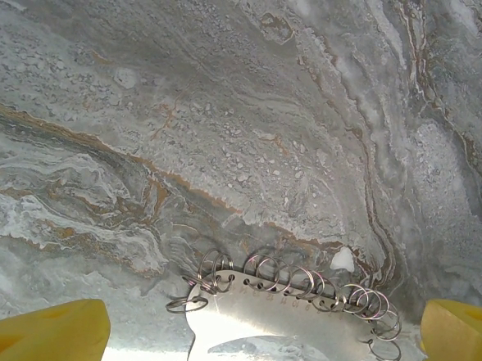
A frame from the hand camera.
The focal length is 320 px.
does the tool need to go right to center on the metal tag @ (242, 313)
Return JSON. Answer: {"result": false}
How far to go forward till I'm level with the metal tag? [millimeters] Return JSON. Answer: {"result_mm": 81}
